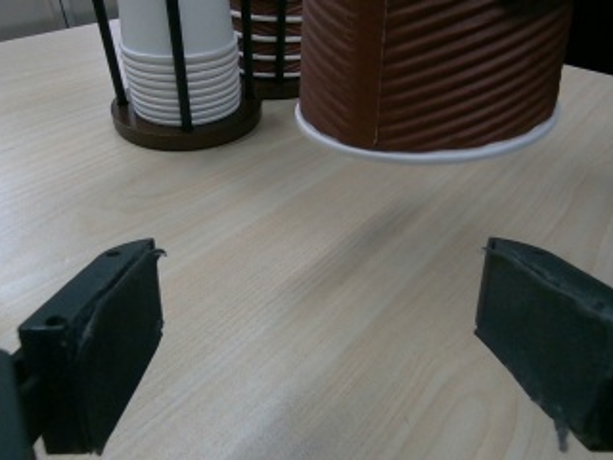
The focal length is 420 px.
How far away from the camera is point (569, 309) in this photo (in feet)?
0.24

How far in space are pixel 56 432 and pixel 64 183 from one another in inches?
8.20

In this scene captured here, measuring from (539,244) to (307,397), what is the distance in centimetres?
14.8

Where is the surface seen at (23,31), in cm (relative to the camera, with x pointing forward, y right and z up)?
(131.4, -92.9, 65.2)

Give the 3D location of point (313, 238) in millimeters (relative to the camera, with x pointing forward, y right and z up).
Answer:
(211, 3, -4)

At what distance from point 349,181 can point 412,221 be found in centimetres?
4.7

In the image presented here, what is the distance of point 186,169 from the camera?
25.2 cm

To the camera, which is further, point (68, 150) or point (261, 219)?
point (68, 150)

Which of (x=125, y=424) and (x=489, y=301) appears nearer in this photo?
(x=489, y=301)

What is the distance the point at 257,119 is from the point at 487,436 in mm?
238

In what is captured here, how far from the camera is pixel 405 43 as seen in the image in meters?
0.11

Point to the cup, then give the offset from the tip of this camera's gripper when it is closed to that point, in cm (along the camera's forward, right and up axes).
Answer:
(431, 77), offset (-0.2, 2.9, 4.8)

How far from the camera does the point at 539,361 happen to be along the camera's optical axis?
0.08 metres

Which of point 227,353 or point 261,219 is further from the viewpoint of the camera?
point 261,219

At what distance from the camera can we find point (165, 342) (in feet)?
0.53

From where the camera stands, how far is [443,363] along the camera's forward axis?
6.34 inches

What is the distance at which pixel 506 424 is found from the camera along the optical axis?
14.4cm

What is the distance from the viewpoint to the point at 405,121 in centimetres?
11.9
